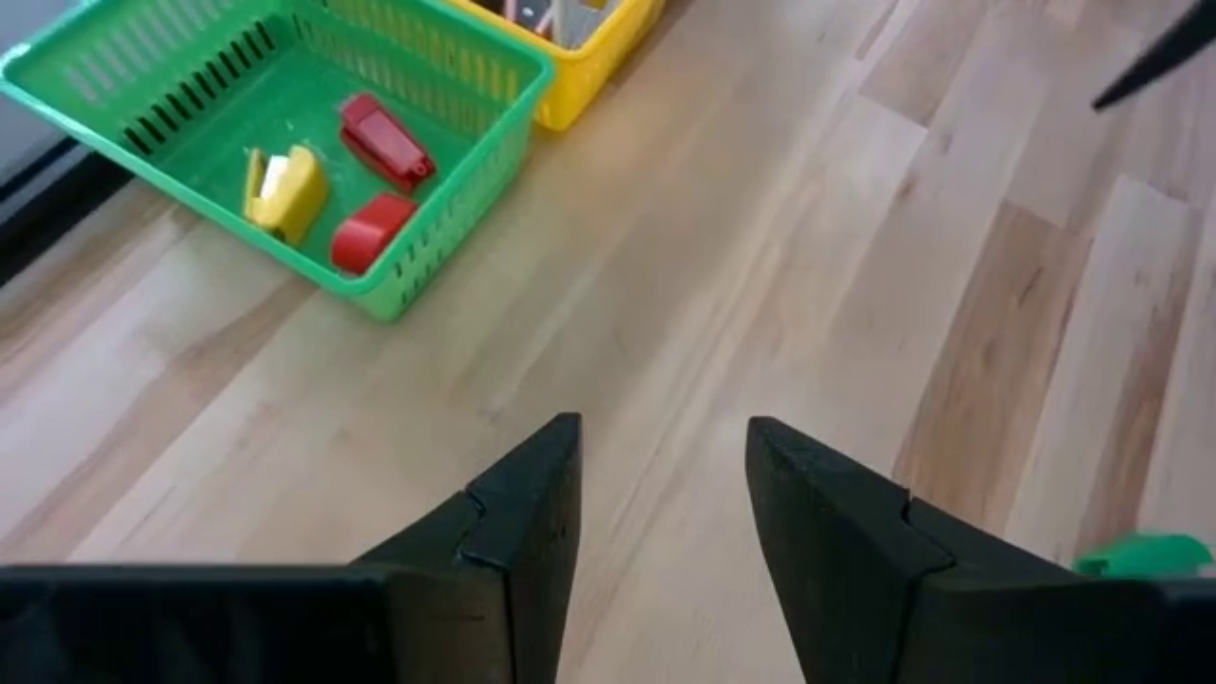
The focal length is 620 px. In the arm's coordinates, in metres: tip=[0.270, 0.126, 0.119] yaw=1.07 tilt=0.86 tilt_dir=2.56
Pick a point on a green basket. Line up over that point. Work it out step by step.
Green basket: at (285, 132)
Going straight down, the gripper lands at: (616, 566)
Offset right in the picture ~ -0.143 m
Offset up in the picture ~ 0.172 m
Picture right, in the arm's axes = (cos(yaw), sin(yaw)) = (cos(1.07), sin(1.07)) = (0.480, 0.877)
Picture up, in the arm's axes = (-sin(yaw), cos(yaw)) = (-0.877, 0.480)
Move = offset right * picture right + offset up * picture up = -0.143 * (0.480, 0.877) + 0.172 * (-0.877, 0.480) = (-0.219, -0.043) m
Goal = tip + move = (0.270, 0.126) + (-0.219, -0.043) = (0.051, 0.083) m
Distance to move = sqrt((-0.219)**2 + (-0.043)**2) = 0.223 m
Lined up before the move (within 0.02 m)? 0.223 >= 0.02, so no
